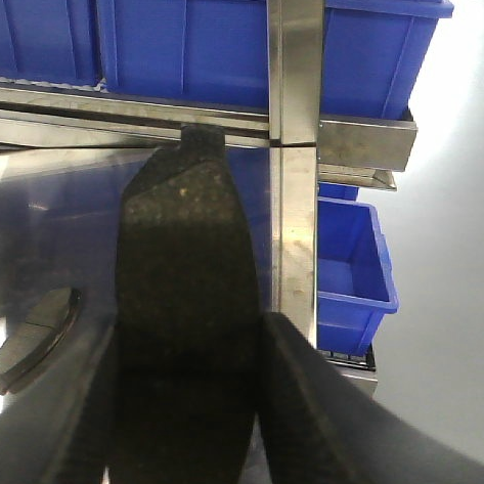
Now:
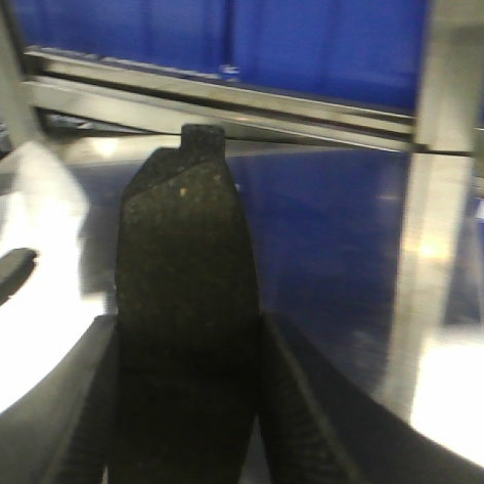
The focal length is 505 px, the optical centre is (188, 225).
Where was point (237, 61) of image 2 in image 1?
[105, 72]
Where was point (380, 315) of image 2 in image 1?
hidden
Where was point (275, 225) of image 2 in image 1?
hidden
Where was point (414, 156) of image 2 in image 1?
[271, 150]
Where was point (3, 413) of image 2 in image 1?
on the gripper
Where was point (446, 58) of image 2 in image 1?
[284, 60]
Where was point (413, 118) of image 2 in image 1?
[268, 115]
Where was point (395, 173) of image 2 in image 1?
[253, 167]
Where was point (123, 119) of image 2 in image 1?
out of view
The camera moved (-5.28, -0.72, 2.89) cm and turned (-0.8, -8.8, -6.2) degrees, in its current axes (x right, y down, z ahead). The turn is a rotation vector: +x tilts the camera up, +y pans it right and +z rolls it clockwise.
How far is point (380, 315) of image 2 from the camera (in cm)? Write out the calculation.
Same point in image 1: hidden, so can't triangulate
Depth ≈ 41.7 cm
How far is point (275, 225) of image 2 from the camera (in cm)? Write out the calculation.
Same point in image 1: hidden, so can't triangulate
Depth ≈ 53.7 cm
